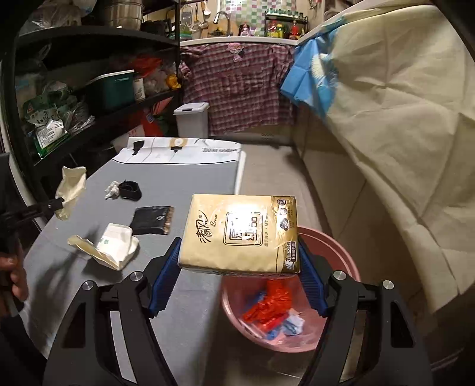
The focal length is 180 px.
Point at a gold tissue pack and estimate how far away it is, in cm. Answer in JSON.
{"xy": [240, 235], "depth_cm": 10.5}
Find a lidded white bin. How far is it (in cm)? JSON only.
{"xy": [191, 119], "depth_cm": 105.1}
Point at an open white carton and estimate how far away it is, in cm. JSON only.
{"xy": [116, 246], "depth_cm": 25.5}
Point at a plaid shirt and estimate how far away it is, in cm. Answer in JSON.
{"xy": [237, 86], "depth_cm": 109.1}
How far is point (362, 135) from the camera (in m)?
0.31
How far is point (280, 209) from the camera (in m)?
0.11
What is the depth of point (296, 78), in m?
0.74
